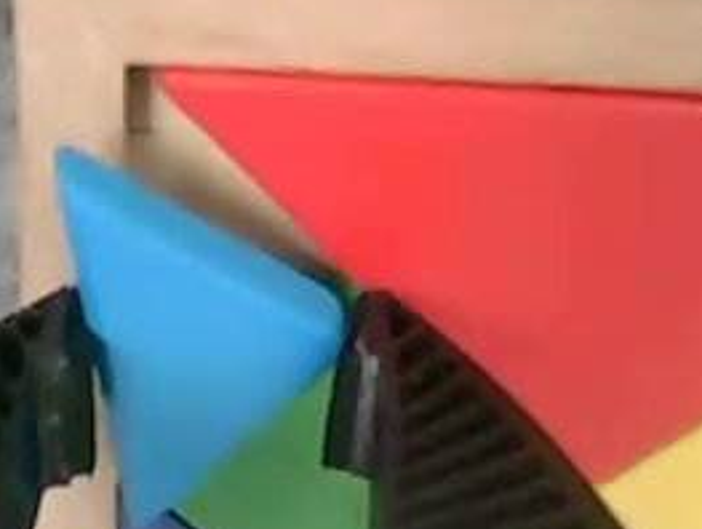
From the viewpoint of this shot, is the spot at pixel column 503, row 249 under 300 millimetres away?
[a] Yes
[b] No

a

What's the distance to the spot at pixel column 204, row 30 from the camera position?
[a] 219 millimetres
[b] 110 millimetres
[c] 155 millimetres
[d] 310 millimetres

b

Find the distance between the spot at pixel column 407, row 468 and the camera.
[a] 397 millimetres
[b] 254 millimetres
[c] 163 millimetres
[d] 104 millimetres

d

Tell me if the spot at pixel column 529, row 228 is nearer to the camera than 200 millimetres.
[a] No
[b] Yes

b

